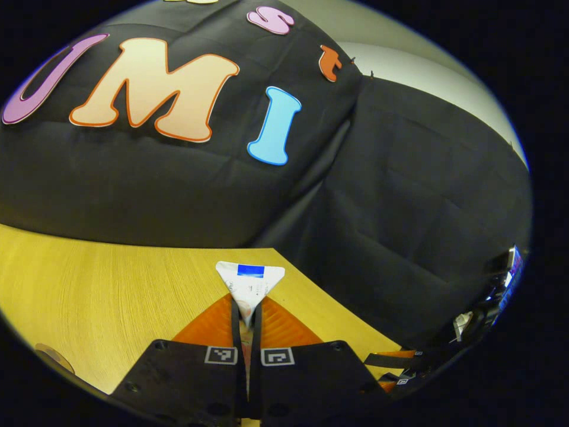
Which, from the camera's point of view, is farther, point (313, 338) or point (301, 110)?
point (301, 110)

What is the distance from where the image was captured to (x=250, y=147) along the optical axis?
54.7 centimetres

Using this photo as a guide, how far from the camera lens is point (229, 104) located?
1.394 feet

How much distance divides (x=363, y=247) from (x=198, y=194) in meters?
0.67

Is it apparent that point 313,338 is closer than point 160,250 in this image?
Yes

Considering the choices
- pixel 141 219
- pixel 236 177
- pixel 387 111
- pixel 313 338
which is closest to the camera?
pixel 313 338

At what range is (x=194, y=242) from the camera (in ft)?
1.90

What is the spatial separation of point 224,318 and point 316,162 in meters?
0.82

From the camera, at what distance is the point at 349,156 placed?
82.5cm

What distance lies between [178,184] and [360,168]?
2.402 ft

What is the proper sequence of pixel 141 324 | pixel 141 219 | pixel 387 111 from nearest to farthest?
1. pixel 141 324
2. pixel 141 219
3. pixel 387 111

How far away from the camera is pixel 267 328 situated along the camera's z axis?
0.291 ft

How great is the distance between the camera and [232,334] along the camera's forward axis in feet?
0.26

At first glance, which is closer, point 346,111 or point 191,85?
point 191,85

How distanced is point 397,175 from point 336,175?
0.963ft

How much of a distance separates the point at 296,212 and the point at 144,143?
0.68 meters

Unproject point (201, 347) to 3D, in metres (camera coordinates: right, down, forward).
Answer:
(-0.033, 0.068, 0.058)

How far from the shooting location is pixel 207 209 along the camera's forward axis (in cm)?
55.1

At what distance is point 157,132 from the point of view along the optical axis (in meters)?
0.34

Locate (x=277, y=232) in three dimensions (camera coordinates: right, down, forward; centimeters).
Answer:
(-3.2, 9.8, 84.5)

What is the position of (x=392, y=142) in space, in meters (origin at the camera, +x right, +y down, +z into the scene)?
(0.520, -0.372, 0.730)

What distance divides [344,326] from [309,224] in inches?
21.90

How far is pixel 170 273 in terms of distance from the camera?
1.288ft
